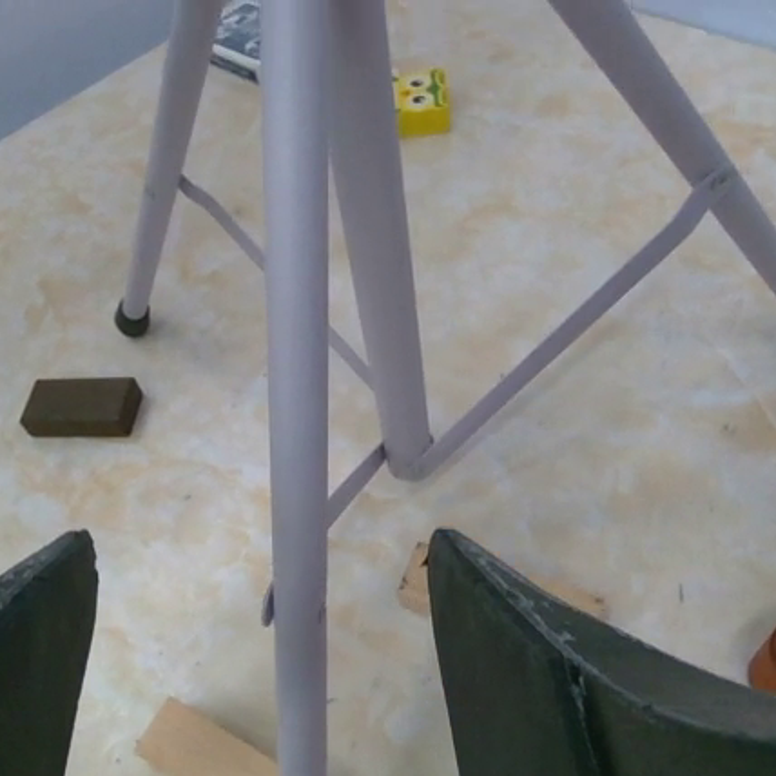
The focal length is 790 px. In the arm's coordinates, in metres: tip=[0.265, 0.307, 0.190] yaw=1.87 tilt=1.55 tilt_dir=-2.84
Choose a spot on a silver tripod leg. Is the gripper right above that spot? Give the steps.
Silver tripod leg: pixel (189, 49)
Spot straight below the gripper: (308, 657)
Gap right in the image: about -0.019 m
Gap up in the image: about 0.156 m
Image right, in the arm's axes = (cos(yaw), sin(yaw)) = (cos(1.87), sin(1.87)) = (-0.295, 0.956)
Image up, in the arm's axes = (-sin(yaw), cos(yaw)) = (-0.956, -0.295)
Move = gap right * image right + gap up * image up = -0.019 * (-0.295, 0.956) + 0.156 * (-0.956, -0.295) = (-0.144, -0.064) m
Target = tip + move = (0.265, 0.307) + (-0.144, -0.064) = (0.121, 0.243) m
Length of the move = sqrt((-0.144)^2 + (-0.064)^2) = 0.158 m
Lined up (within 0.02 m)? 0.158 >= 0.02, so no
